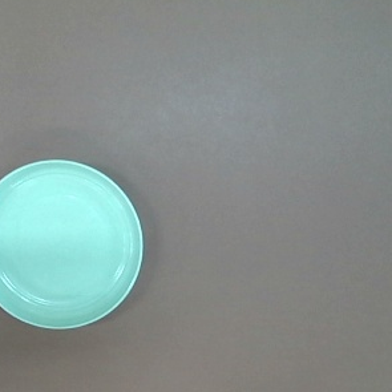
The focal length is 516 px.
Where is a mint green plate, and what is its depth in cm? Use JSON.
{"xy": [57, 245], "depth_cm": 61.8}
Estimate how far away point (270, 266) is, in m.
0.626
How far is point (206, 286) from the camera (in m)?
0.631
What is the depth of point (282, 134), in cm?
59.6
